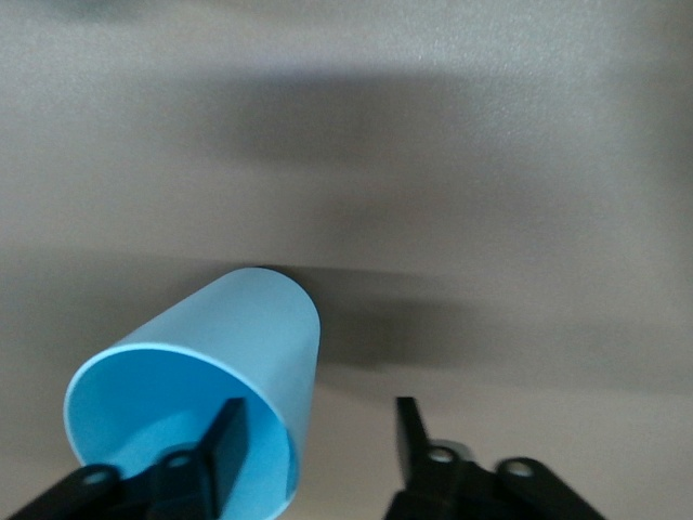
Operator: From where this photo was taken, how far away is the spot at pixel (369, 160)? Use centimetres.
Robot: 17.6
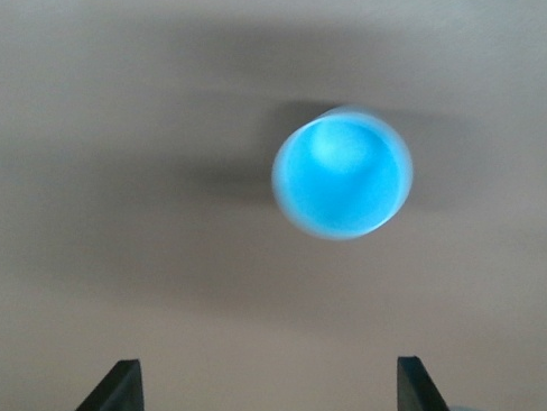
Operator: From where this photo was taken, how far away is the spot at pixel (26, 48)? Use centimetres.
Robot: 35.7
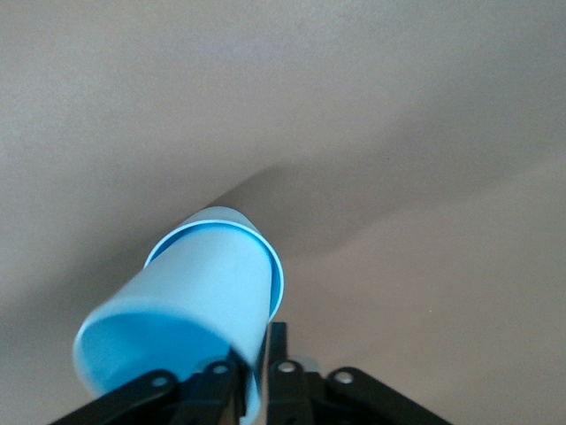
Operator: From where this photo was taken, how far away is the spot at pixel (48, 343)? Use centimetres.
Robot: 28.9
